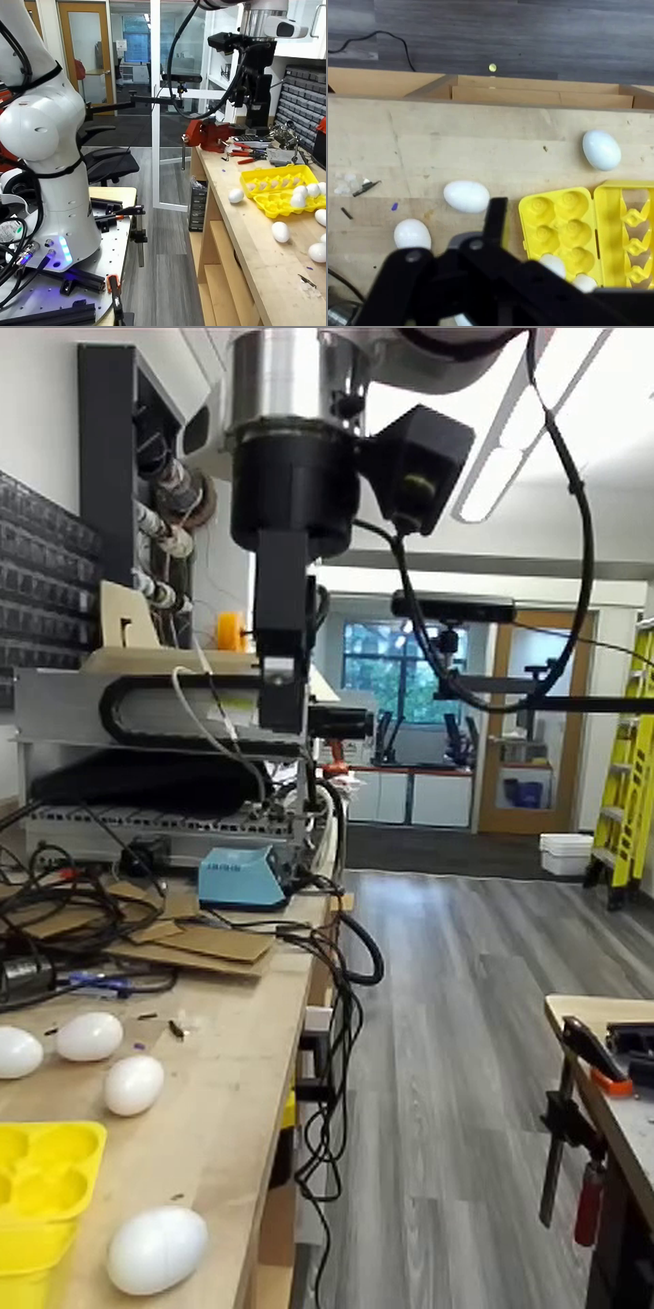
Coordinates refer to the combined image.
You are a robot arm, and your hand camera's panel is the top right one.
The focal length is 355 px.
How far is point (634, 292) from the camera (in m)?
0.097
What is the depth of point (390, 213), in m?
0.510
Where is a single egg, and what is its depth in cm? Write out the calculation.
Pixel: (602, 150)
Edges: (589, 130), (612, 168)
Span in pixels = sqrt((612 - 589)**2 + (168 - 130)**2) = 44 px
Real span ~ 6.1 cm
Depth = focal length * real span / span in pixels = 355 * 6.1 / 44 = 49.2 cm
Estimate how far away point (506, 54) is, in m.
1.472
